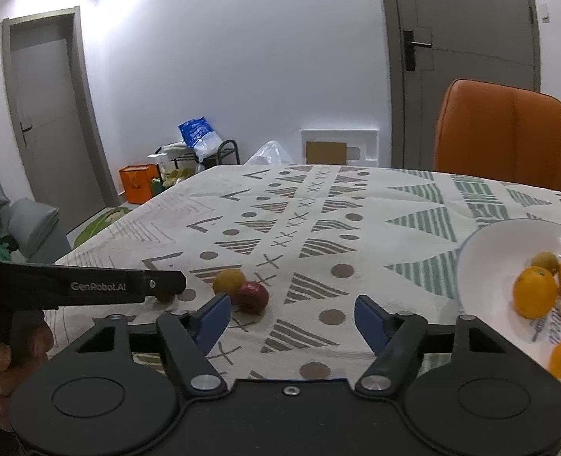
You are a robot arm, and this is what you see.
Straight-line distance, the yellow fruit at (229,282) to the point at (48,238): 1.513m.
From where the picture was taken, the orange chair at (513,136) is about 0.511m away.
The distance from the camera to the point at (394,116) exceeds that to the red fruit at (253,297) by 1.223m.
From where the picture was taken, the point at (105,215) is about 2.348m away.
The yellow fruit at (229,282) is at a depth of 0.221m.
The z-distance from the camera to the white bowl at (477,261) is 0.181m.
